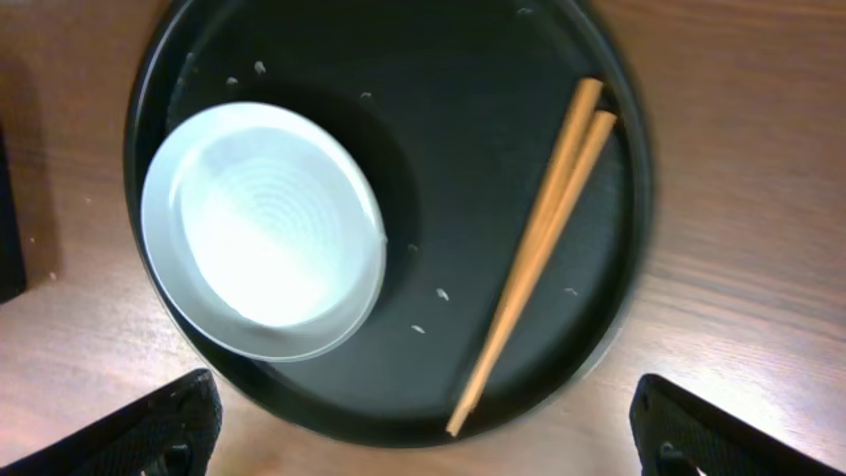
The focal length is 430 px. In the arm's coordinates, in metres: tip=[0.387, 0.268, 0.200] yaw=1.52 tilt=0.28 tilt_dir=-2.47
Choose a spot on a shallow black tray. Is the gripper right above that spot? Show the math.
Shallow black tray: at (432, 79)
Where the gripper would land: (478, 223)
Gap right in the image ~ -0.032 m
Gap up in the image ~ 0.095 m
Image right, in the arm's axes = (cos(yaw), sin(yaw)) = (cos(1.52), sin(1.52)) = (0.051, 0.999)
Image up, in the arm's axes = (-sin(yaw), cos(yaw)) = (-0.999, 0.051)
Move = gap right * image right + gap up * image up = -0.032 * (0.051, 0.999) + 0.095 * (-0.999, 0.051) = (-0.097, -0.027) m
New position = tip + move = (0.387, 0.268) + (-0.097, -0.027) = (0.290, 0.241) m
Distance to move = sqrt((-0.097)**2 + (-0.027)**2) = 0.101 m
Lined up (within 0.02 m)? 0.101 >= 0.02, so no
